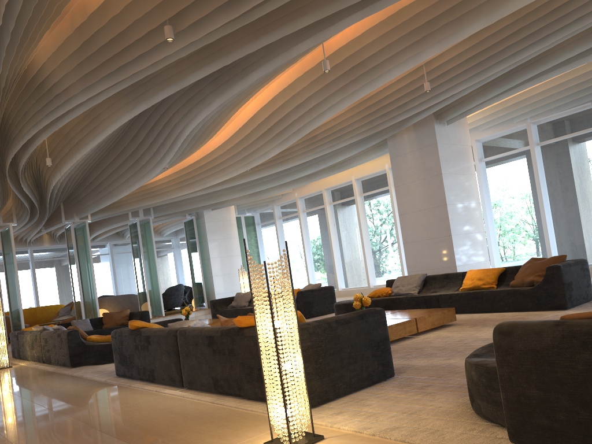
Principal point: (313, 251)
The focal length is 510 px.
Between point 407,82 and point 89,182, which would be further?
point 89,182

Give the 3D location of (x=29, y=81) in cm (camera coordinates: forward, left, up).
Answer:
(681, 378, 226)

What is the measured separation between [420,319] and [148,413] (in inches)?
128

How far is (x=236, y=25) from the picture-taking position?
521 cm

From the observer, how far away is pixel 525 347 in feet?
7.36

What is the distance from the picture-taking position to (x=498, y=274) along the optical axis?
7577mm

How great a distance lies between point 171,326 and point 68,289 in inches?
723

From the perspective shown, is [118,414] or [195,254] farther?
[195,254]

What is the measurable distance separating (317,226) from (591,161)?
8.74m

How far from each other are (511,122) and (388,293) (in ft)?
18.2

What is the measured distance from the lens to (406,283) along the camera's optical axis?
342 inches

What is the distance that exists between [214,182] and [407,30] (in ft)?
25.1

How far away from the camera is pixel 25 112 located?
24.1ft

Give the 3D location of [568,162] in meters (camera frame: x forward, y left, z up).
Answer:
(10.96, -5.45, 1.90)

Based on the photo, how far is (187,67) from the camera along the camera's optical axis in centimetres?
638

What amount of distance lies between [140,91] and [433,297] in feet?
16.9

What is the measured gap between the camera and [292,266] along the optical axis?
18.4 metres

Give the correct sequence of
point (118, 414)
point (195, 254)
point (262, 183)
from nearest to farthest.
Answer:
point (118, 414)
point (262, 183)
point (195, 254)

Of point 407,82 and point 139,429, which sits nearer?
point 139,429

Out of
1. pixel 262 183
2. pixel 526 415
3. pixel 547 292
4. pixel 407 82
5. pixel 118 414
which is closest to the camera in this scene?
pixel 526 415

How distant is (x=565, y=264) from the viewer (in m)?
6.47

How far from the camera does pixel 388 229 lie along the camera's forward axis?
14892 millimetres

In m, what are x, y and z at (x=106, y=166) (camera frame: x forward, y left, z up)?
(11.91, 4.81, 1.98)
